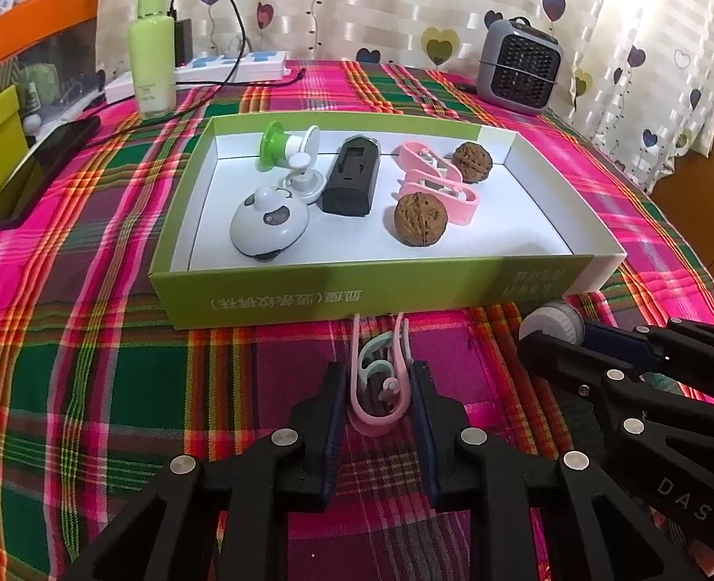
Question: The black matte case located at <350, 182> and the plaid cloth located at <102, 379>: which of them is farther from the lens?
Answer: The black matte case

Question: Where along the depth axis is the pink clip located at <377, 406>, counting from the camera? [inches] Don't use digits.
Answer: Five inches

Question: Which sits closer to the camera, the green-and-white box located at <377, 291> or pixel <493, 13>, in this frame?
Answer: The green-and-white box located at <377, 291>

Question: Find the depth of the glossy white panda-shaped gadget located at <267, 228>. [inches] Don't use digits.
Answer: Six inches

